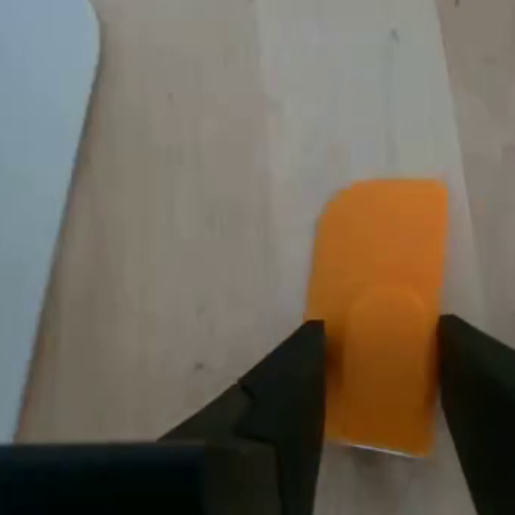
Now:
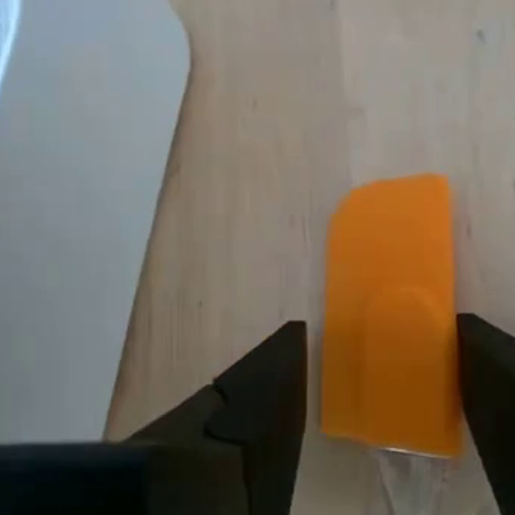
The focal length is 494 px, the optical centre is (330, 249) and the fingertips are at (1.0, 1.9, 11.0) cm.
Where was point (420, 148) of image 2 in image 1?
[338, 146]
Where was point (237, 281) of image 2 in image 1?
[156, 283]
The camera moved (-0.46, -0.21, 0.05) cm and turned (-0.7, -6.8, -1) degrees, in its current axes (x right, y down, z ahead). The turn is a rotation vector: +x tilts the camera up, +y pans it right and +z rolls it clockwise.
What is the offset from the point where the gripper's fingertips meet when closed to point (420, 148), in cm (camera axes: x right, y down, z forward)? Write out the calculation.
Same point in image 1: (338, 146)
Lens distortion: small
Corrected for the turn = (338, 146) rotated by (0.7, 6.8, 1) degrees = (399, 139)
Parallax in x = 399 - 420 = -21 px
Pixels from centre = 399 - 330 = 69 px
Depth = (focal length * move right - pixels from centre * move ahead) / parallax = (494 * (-0.46) - 69 * 0.05) / (-21) = (-227.24 - 3.45) / (-21) = -230.69 / (-21) = 11.0 cm
Right of the camera = (x - centre x) * depth / focal length = (420 - 330) * 11.0 / 494 = 2.0 cm
Down from the camera = (y - centre y) * depth / focal length = (148 - 249) * 11.0 / 494 = -2.2 cm
From the fingertips = (right, down, depth) - fingertips = (2.0, -2.2, 11.0) - (1.0, 1.9, 11.0) = (1.0, -4.1, 0.0) cm
Between the fingers? no
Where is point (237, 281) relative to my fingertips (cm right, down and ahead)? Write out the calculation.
Same point in image 1: (156, 283)
Lens distortion: small
Corrected for the turn = (156, 283) rotated by (0.7, 6.8, 1) degrees = (219, 273)
Parallax in x = 219 - 237 = -18 px
Pixels from centre = 219 - 330 = -111 px
Depth = (focal length * move right - pixels from centre * move ahead) / parallax = (494 * (-0.46) - (-111) * 0.05) / (-18) = (-227.24 - (-5.55)) / (-18) = -221.69 / (-18) = 12.3 cm
Right of the camera = (x - centre x) * depth / focal length = (237 - 330) * 12.3 / 494 = -2.3 cm
Down from the camera = (y - centre y) * depth / focal length = (281 - 249) * 12.3 / 494 = 0.8 cm
From the fingertips = (right, down, depth) - fingertips = (-2.3, 0.8, 12.3) - (1.0, 1.9, 11.0) = (-3.3, -1.1, 1.3) cm
Between the fingers? no
